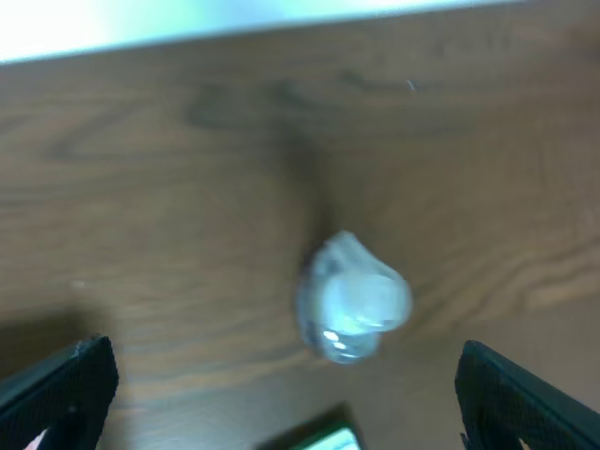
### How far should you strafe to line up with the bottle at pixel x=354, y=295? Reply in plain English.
The side offset from the fingertips to the bottle at pixel x=354, y=295 works out to 1.6 in right.

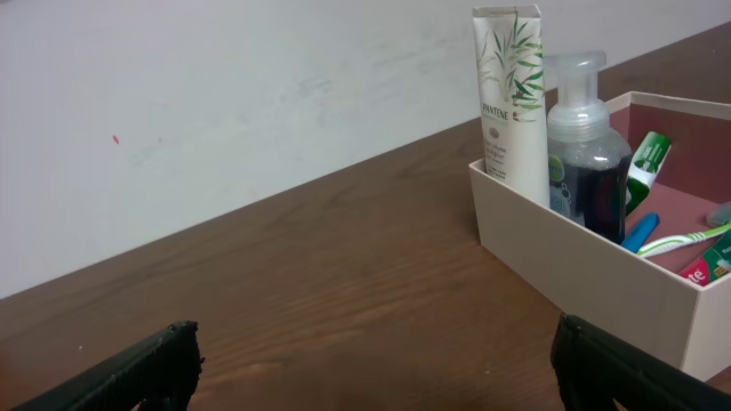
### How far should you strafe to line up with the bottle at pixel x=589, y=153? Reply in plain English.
The side offset from the fingertips to the bottle at pixel x=589, y=153 works out to 6.4 in right.

